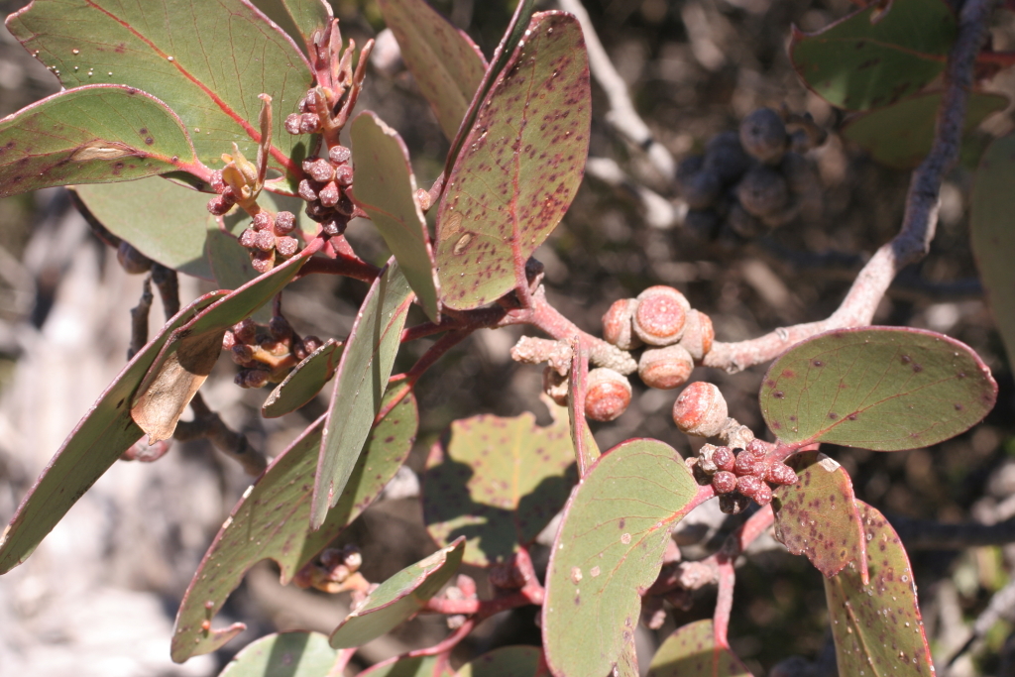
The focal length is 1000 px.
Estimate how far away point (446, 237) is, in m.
0.160
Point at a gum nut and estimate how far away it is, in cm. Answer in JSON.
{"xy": [660, 315], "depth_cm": 19.2}
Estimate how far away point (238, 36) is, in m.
0.167
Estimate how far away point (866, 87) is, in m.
0.262
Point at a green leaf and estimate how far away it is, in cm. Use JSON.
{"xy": [515, 167], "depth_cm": 16.0}
